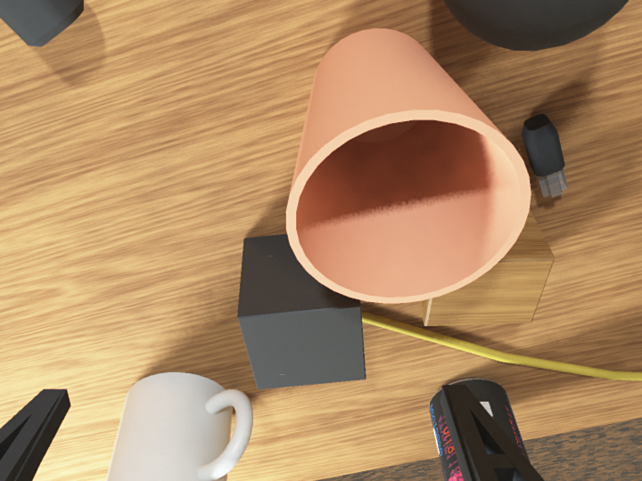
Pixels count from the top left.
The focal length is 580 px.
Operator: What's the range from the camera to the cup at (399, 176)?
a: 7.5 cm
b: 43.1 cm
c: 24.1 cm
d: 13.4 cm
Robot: c
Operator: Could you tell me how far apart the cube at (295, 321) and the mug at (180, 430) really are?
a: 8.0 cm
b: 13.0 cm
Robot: b
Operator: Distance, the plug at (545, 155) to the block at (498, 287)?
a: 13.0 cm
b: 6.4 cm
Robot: b
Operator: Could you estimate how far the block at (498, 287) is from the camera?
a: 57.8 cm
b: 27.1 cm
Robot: b
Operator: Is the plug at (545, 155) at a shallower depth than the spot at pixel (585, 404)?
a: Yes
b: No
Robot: a
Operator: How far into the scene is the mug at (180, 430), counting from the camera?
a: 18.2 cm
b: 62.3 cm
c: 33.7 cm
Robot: c
